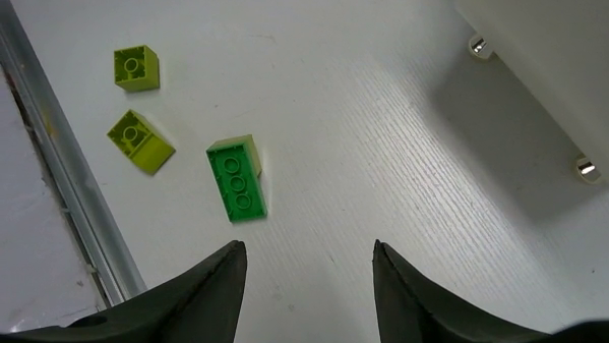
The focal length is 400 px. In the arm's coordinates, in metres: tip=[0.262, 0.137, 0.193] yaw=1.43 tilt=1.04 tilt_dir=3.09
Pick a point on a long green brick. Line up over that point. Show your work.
Long green brick: at (234, 158)
Spot straight below the gripper: (347, 259)
Error right in the image ≈ -0.087 m
Error up in the image ≈ 0.078 m
Image right, in the arm's axes = (cos(yaw), sin(yaw)) = (cos(1.43), sin(1.43)) = (0.140, 0.990)
Image up, in the arm's axes = (-sin(yaw), cos(yaw)) = (-0.990, 0.140)
Move = error right × image right + error up × image up = -0.087 × (0.140, 0.990) + 0.078 × (-0.990, 0.140) = (-0.089, -0.075) m
Target = tip + move = (0.262, 0.137) + (-0.089, -0.075) = (0.173, 0.062) m
Length of the move = √((-0.089)² + (-0.075)²) = 0.116 m
Already lined up (within 0.02 m)? 0.116 ≥ 0.02, so no
